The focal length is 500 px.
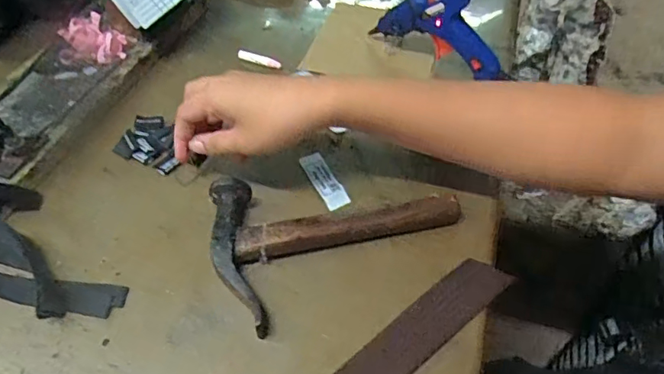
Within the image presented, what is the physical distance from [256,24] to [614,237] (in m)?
0.507

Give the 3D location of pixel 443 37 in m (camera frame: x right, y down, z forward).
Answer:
(0.109, -0.145, 0.490)

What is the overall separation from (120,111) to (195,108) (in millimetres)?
147

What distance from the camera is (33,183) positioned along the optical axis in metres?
0.412

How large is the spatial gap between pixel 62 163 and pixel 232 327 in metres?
0.220

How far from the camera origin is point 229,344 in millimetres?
332

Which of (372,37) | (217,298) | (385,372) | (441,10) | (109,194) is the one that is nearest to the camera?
(385,372)

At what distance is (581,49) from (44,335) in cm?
50.3

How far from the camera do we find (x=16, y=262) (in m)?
0.373

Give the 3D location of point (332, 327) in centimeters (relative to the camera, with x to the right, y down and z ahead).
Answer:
(0.0, 9.4, 33.8)

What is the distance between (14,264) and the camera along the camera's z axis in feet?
1.222

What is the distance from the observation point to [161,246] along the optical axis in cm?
38.3

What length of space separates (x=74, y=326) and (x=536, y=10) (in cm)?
51.0

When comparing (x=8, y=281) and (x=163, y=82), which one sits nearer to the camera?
(x=8, y=281)

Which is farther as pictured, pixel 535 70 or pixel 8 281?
pixel 535 70

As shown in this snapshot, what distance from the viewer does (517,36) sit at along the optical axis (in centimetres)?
58.2

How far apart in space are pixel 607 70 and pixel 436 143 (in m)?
0.225

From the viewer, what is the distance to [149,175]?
0.429m

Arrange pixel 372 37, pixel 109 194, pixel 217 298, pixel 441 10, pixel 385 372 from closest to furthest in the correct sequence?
pixel 385 372, pixel 217 298, pixel 109 194, pixel 441 10, pixel 372 37

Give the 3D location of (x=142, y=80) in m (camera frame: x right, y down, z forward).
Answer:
(-0.190, -0.106, 0.504)

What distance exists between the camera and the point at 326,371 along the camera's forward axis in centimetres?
31.9

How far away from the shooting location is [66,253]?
1.244 ft

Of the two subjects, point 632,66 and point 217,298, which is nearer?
point 217,298
